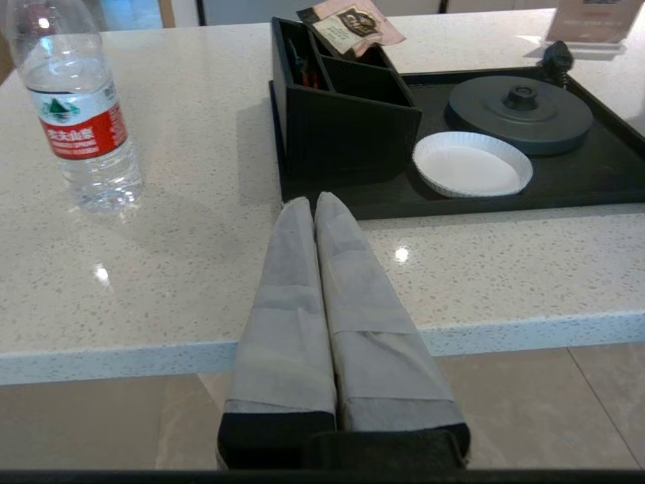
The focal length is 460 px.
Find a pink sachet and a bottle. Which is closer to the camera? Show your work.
Pink sachet: pixel (346, 21), depth ≈ 50.5 cm
Bottle: pixel (55, 42), depth ≈ 30.7 cm
Depths: 30.7 < 50.5
Closer to the camera: bottle
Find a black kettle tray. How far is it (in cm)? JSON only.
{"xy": [616, 171], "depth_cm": 42.5}
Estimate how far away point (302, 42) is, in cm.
49.5
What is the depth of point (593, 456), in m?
1.086
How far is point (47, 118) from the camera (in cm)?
33.9
